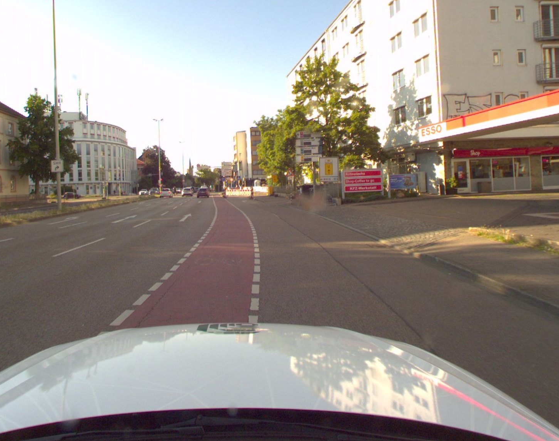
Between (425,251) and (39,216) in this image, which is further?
(39,216)

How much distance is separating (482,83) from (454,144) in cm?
432

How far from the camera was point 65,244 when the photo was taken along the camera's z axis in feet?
32.2

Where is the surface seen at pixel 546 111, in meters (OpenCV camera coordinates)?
(10.61, -4.47, 16.68)

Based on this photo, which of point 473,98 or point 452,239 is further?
point 473,98

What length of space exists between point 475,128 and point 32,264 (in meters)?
20.7

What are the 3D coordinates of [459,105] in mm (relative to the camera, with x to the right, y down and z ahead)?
(11190, -7378, 25224)

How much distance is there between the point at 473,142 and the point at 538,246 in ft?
64.6

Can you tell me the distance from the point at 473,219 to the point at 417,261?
6635 millimetres

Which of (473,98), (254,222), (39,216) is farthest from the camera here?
(473,98)

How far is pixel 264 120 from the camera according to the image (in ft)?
135

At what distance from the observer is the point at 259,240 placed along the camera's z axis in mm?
10605

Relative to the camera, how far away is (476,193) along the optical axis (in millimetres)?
24659

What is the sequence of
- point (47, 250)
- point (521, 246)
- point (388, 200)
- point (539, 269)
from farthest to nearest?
point (388, 200), point (47, 250), point (521, 246), point (539, 269)

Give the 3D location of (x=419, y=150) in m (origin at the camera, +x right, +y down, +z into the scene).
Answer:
(9.45, -4.92, 27.59)

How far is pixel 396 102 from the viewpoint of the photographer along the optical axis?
97.9 ft

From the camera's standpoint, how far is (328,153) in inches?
1124

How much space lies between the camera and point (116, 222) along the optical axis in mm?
15892

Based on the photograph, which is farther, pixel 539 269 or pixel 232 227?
pixel 232 227

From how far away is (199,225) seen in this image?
14240mm

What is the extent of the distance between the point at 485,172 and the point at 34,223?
30584mm

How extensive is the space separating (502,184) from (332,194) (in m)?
10.5

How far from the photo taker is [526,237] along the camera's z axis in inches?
338
